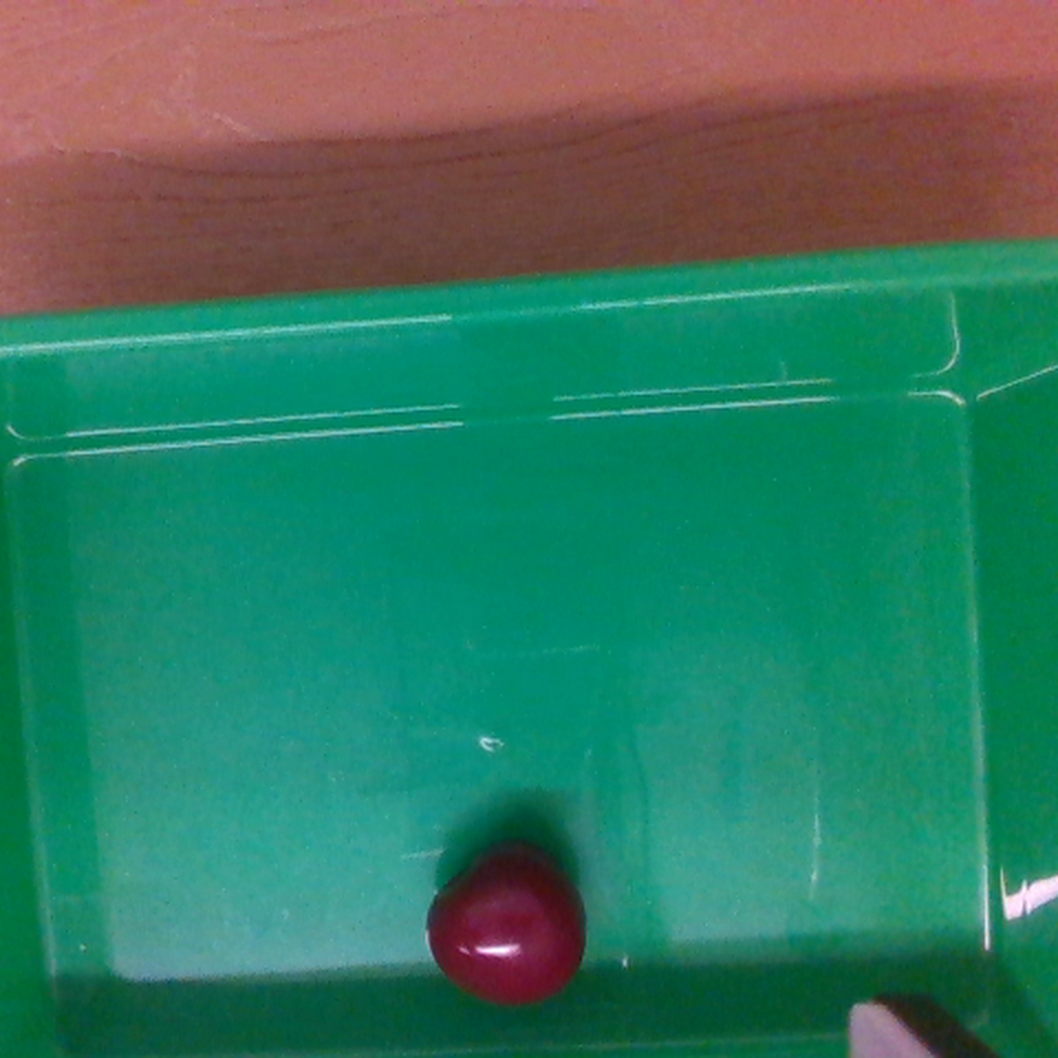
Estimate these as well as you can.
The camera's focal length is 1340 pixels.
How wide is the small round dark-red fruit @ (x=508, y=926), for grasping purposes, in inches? ~2.1 inches.
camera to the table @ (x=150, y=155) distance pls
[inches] ~18.8 inches.
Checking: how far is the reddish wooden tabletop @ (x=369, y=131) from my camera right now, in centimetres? ~47.2 centimetres.
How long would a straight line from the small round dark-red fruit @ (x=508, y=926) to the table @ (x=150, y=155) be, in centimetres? ~29.3 centimetres.
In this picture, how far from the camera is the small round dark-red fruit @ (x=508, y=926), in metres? ~0.443 metres.
